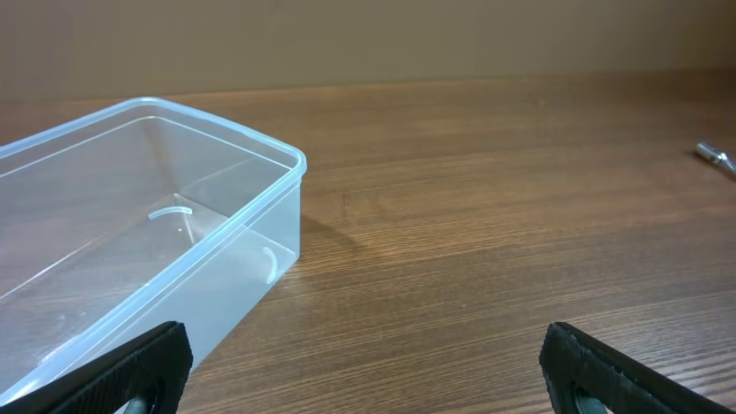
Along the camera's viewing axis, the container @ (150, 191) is 0.356 m out.
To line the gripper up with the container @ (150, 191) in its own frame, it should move 0.210 m left and 0.070 m down.
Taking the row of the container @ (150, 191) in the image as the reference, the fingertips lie below it.
